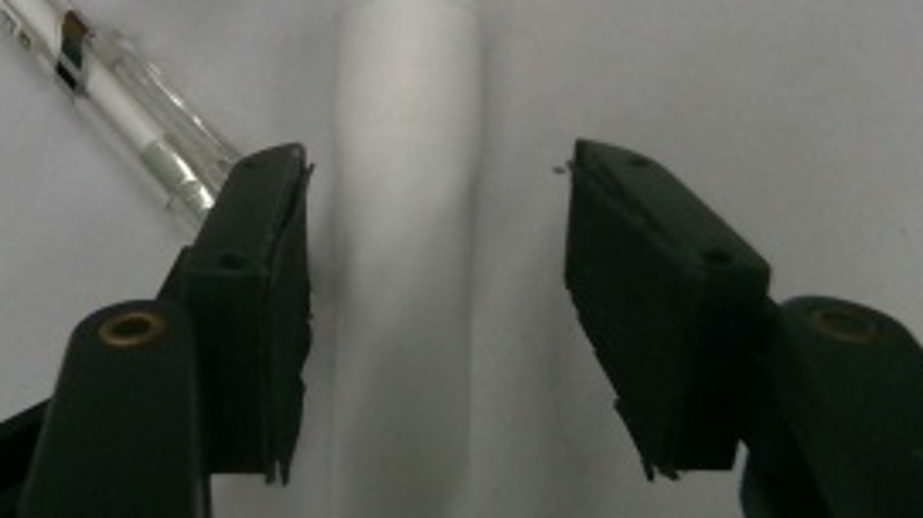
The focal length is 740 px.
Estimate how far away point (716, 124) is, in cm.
13.2
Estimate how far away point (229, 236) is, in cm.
7.7
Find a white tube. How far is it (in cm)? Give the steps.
Position in the image: (410, 247)
Edge pixels: (333, 276), (469, 280)
Apparent span = sqrt((469 - 333)^2 + (280 - 276)^2) = 136 px
Physical span: about 2.1 cm
Depth = focal length * physical span / apparent span = 740 * 2.1 / 136 = 11.4 cm
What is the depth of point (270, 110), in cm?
13.3
